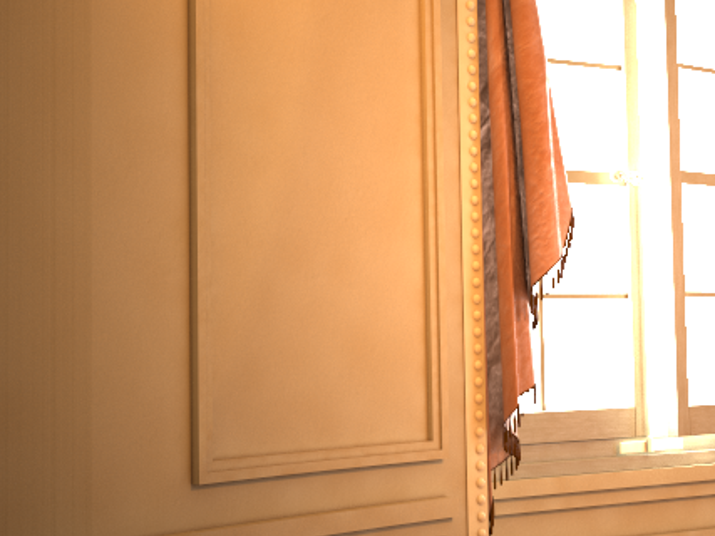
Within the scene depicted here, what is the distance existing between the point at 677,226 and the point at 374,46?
3.51 feet

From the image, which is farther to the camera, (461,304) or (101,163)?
(461,304)

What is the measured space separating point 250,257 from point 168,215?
0.74 feet

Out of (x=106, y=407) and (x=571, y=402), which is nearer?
(x=106, y=407)

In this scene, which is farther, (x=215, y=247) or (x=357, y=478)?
(x=357, y=478)

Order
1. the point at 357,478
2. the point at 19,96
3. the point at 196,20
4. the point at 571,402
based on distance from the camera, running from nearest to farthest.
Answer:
the point at 19,96, the point at 196,20, the point at 357,478, the point at 571,402

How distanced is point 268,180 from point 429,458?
2.40 ft

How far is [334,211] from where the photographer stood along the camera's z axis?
3243 millimetres

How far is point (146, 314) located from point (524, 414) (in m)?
1.29

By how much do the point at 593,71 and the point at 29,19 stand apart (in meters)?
1.79

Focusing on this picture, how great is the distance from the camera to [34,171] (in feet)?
8.74

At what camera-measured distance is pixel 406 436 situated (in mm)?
3344

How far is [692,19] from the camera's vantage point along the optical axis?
4.04m

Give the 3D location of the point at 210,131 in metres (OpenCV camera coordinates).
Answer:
(-0.28, -0.27, 2.99)

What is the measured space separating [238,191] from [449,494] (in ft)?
2.88

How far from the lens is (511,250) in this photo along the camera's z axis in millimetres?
3458

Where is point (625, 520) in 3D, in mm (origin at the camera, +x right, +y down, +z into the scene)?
(715, 680, 3949)

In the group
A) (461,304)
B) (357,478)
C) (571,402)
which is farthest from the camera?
(571,402)

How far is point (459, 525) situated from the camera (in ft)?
11.2

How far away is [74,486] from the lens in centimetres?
270

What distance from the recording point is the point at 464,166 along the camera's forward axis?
11.5 ft

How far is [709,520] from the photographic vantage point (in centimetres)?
407

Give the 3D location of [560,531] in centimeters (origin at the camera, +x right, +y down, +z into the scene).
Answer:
(53, 69, 386)
